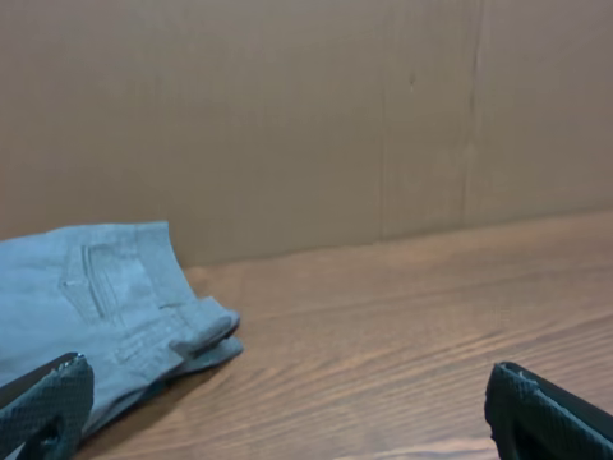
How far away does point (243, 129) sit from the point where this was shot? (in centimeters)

about 58.8 centimeters

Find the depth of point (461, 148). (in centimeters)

about 66.4 centimeters

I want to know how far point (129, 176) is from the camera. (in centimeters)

about 58.7 centimeters

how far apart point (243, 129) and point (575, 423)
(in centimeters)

about 56.3 centimeters

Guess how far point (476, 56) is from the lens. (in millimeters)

about 608 millimeters

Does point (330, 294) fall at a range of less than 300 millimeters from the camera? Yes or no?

no

